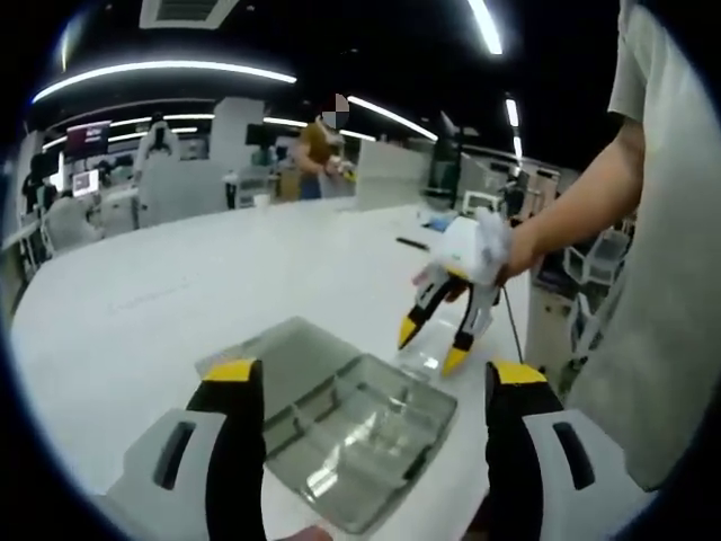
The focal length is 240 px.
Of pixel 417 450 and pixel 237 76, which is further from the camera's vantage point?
pixel 237 76

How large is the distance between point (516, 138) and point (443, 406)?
5807 mm

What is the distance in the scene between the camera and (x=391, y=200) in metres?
1.431

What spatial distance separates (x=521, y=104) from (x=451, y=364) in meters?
4.716

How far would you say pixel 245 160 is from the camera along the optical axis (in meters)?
4.009

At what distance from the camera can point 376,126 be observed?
4453 millimetres

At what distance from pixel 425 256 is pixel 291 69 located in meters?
4.289

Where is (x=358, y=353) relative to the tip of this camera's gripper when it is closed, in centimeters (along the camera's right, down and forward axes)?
(-1.1, 5.4, 13.6)

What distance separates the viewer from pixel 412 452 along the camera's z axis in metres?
0.179

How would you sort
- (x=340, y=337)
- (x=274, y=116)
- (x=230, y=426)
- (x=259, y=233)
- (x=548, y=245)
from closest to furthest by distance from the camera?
(x=230, y=426) → (x=548, y=245) → (x=340, y=337) → (x=259, y=233) → (x=274, y=116)

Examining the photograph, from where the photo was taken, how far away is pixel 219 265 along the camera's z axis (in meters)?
0.477

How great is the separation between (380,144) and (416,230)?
565 millimetres

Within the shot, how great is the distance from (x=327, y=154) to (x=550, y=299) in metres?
2.754

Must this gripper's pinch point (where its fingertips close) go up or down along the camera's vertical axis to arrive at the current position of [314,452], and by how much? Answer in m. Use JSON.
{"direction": "down", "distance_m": 0.130}

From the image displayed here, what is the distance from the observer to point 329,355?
0.274 m

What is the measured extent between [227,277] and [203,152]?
15.354 feet

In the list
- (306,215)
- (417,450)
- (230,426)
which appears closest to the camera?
(230,426)

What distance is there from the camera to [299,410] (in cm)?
16.7

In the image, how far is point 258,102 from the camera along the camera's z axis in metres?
3.720

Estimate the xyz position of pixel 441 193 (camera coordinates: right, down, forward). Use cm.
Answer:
(63.8, -61.9, 205.7)

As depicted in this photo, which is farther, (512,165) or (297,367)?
(512,165)

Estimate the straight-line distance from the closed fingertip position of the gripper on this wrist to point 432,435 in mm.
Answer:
114

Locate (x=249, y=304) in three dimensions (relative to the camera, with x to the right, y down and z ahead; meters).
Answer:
(-0.207, 0.074, 0.368)

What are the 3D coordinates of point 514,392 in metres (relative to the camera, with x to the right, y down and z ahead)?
(0.058, 0.053, 0.073)

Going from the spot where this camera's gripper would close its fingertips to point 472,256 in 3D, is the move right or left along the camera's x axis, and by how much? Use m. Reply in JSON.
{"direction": "right", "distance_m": 0.102}

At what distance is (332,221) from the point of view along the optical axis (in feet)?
3.088
